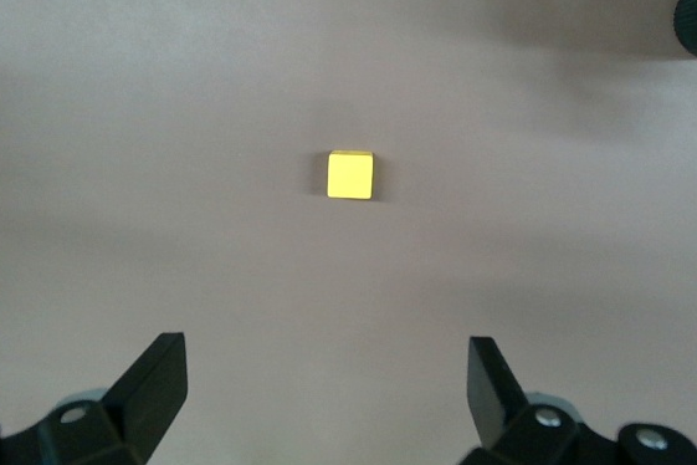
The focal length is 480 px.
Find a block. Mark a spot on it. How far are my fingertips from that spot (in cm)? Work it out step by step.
Where the fingertips would meet: pixel (331, 348), depth ≈ 16.4 cm
Block: pixel (349, 175), depth ≈ 54.4 cm
Ahead = object depth - fingertip depth = 54.4 - 16.4 = 38.0 cm
Right of the fingertips ≈ -0.5 cm
Down from the fingertips ≈ -5.7 cm
Total distance = √(ahead² + right² + down²) = √(38.0² + (-0.5)² + (-5.7)²) = 38.4 cm
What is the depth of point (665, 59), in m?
0.570
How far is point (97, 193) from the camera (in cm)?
60.4
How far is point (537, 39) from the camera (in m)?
0.569
